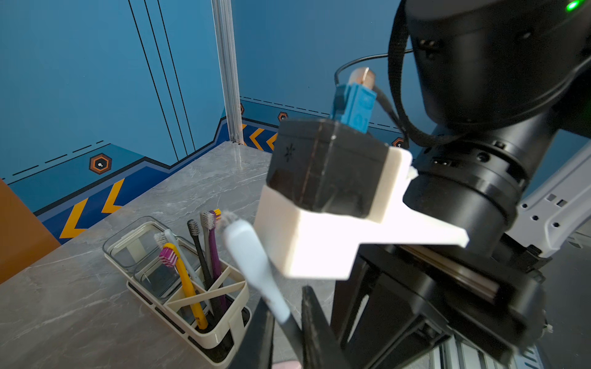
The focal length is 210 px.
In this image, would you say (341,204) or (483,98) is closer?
(341,204)

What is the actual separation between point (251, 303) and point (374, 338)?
307mm

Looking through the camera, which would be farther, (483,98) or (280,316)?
(483,98)

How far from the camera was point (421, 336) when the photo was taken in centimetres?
12.0

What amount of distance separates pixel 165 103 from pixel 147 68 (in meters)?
0.088

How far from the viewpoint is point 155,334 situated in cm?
32.3

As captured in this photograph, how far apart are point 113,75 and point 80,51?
6.3cm

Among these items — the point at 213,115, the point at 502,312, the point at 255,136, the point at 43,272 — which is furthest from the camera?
the point at 255,136

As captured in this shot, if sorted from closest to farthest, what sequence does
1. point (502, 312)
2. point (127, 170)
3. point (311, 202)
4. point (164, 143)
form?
point (311, 202), point (502, 312), point (127, 170), point (164, 143)

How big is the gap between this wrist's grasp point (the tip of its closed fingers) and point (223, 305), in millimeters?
248

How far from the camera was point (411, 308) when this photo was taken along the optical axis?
0.308ft

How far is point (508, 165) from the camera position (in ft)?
0.377

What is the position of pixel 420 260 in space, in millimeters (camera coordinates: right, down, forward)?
(68, 39, 107)

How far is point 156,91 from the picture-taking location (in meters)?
0.554

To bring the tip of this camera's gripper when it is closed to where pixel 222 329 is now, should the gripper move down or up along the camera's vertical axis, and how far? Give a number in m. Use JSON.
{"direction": "down", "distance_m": 0.115}

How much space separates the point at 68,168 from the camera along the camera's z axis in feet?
1.411

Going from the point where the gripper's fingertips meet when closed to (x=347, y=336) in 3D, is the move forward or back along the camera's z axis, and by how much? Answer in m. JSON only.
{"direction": "forward", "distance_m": 0.025}

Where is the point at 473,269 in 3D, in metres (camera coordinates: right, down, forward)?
(0.080, 0.036, 0.090)

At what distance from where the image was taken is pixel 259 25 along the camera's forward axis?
63.5cm

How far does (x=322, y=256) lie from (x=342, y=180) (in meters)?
0.022

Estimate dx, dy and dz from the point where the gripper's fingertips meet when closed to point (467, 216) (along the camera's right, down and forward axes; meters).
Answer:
(0.095, -0.033, 0.015)

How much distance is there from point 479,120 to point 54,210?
672mm

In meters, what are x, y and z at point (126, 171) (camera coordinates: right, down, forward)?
(-0.422, -0.022, 0.538)

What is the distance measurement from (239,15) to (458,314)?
31.77 inches

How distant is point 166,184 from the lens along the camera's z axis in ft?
1.977

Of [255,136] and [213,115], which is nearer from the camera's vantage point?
[213,115]

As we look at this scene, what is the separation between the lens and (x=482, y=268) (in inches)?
3.44
